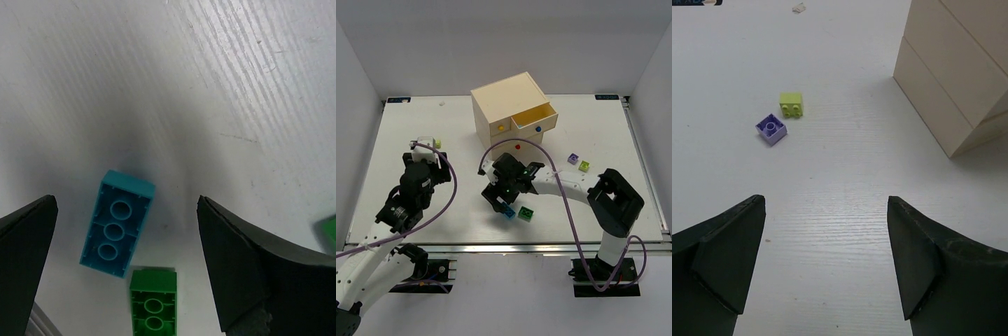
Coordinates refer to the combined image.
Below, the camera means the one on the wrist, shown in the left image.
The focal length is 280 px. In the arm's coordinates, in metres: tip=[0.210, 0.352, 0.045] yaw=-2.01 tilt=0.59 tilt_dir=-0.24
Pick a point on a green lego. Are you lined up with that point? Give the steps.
Green lego: pixel (154, 300)
Spot straight below the gripper: (130, 194)
Error right in the picture ≈ 0.017 m
Error up in the picture ≈ -0.085 m
Picture right, in the arm's axes = (cos(yaw), sin(yaw)) = (cos(-2.01), sin(-2.01)) = (-0.425, -0.905)
Picture up, in the arm's axes = (-sin(yaw), cos(yaw)) = (0.905, -0.425)
Move = error right * picture right + error up * picture up = 0.017 * (-0.425, -0.905) + (-0.085) * (0.905, -0.425) = (-0.084, 0.021) m
Goal = tip + move = (0.210, 0.352) + (-0.084, 0.021) = (0.126, 0.373) m
Length of the move = sqrt((-0.084)^2 + 0.021^2) = 0.087 m
Lined up (within 0.02 m)? 0.087 >= 0.02, so no
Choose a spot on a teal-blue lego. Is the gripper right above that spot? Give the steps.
Teal-blue lego: pixel (118, 224)
Spot straight below the gripper: (130, 194)
Error right in the picture ≈ -0.006 m
Error up in the picture ≈ -0.020 m
Picture right, in the arm's axes = (cos(yaw), sin(yaw)) = (cos(-2.01), sin(-2.01)) = (-0.425, -0.905)
Picture up, in the arm's axes = (-sin(yaw), cos(yaw)) = (0.905, -0.425)
Move = error right * picture right + error up * picture up = -0.006 * (-0.425, -0.905) + (-0.020) * (0.905, -0.425) = (-0.016, 0.014) m
Goal = tip + move = (0.210, 0.352) + (-0.016, 0.014) = (0.194, 0.366) m
Length of the move = sqrt((-0.016)^2 + 0.014^2) = 0.021 m
Lined up (within 0.02 m)? 0.021 >= 0.02, so no
